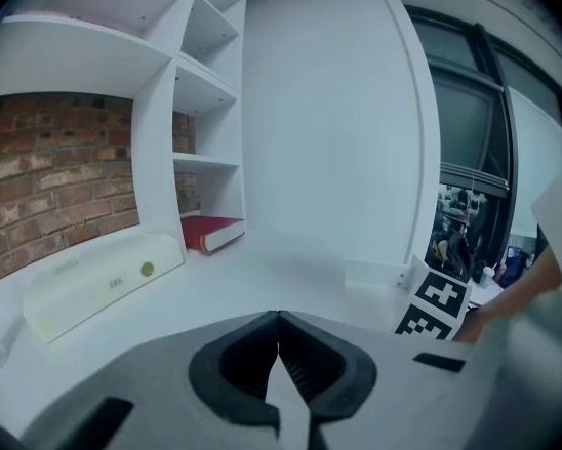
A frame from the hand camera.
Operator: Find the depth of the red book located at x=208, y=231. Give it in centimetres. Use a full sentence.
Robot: The z-distance from the camera to the red book located at x=208, y=231 is 37.7 centimetres.
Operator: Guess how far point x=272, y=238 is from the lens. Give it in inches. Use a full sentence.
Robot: In this image, the depth of point x=272, y=238 is roughly 19.8 inches.
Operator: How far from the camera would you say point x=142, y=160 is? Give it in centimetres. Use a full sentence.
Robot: The z-distance from the camera to point x=142, y=160 is 32.4 centimetres.
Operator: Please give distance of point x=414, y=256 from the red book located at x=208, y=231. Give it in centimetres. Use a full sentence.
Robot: The vector from point x=414, y=256 to the red book located at x=208, y=231 has a length of 62.1 centimetres.
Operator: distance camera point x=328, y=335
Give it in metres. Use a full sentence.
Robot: Along the camera's viewing axis, point x=328, y=335 is 0.067 metres out.
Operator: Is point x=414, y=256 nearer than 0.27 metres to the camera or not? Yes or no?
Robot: no
